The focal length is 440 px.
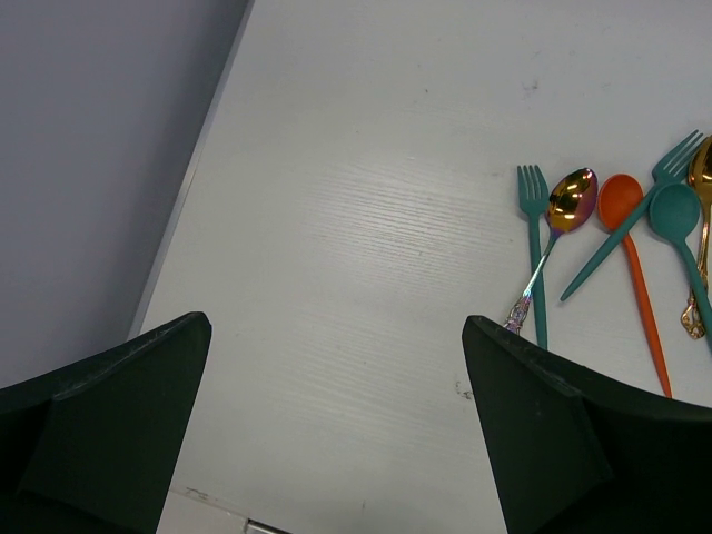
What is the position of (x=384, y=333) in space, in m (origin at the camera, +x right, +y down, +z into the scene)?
(0.026, 0.048, 0.355)

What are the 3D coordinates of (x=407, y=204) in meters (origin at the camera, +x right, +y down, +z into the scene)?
(0.048, -0.060, 0.373)

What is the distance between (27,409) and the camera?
6.8 cm

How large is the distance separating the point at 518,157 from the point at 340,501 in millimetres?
316

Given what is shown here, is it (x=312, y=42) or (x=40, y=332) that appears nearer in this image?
(x=40, y=332)

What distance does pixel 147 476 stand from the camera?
106 millimetres

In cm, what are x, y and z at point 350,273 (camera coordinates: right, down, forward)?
(-0.1, -0.1, 36.8)

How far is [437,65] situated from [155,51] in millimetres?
255

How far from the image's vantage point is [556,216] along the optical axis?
1.115 ft

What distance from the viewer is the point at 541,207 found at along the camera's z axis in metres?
0.347

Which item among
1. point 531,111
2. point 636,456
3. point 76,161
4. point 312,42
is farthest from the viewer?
point 312,42

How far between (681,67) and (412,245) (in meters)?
0.276

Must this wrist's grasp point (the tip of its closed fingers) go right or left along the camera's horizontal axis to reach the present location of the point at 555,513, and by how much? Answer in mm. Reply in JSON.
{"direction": "right", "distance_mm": 45}

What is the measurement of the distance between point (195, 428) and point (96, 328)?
0.135 meters

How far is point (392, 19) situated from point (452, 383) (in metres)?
0.338

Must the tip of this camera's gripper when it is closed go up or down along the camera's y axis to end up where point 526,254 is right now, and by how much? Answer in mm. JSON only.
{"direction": "up", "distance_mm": 33}

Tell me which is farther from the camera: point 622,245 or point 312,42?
point 312,42

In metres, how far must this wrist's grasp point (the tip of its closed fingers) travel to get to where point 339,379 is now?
0.214

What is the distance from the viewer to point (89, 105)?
331 mm

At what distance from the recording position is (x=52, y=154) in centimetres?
31.0

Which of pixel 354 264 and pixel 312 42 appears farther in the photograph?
pixel 312 42

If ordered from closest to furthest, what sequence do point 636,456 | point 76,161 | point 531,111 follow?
point 636,456
point 76,161
point 531,111

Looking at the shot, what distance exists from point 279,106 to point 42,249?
0.760 feet

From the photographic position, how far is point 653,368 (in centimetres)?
32.4

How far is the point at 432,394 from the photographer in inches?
13.42

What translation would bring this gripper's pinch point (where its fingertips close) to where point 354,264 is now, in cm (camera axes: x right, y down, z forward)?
(0.8, -2.6, 21.9)

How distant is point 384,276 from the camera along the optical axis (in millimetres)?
364
